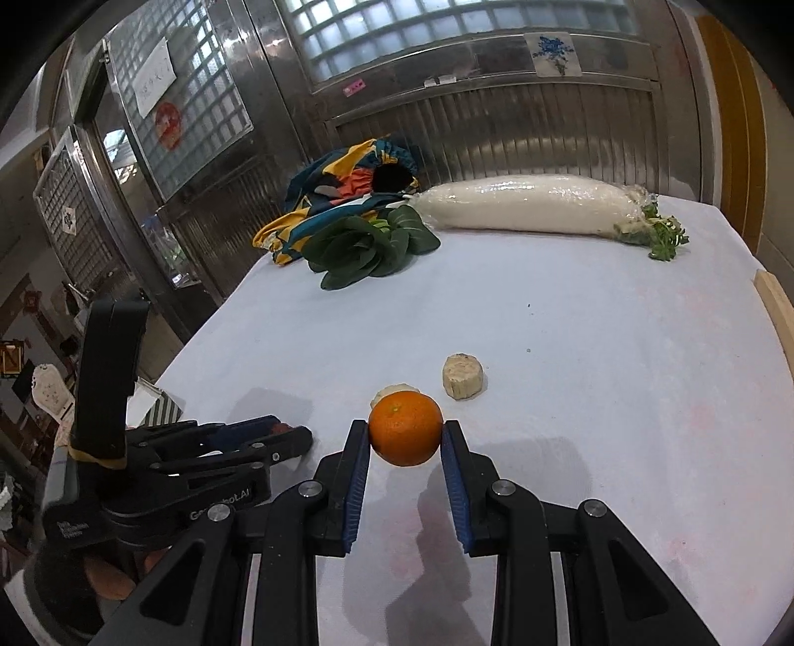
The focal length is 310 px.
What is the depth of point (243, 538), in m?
0.063
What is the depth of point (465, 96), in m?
0.375
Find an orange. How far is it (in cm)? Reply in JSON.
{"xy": [406, 420], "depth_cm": 11.4}
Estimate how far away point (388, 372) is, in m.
0.231
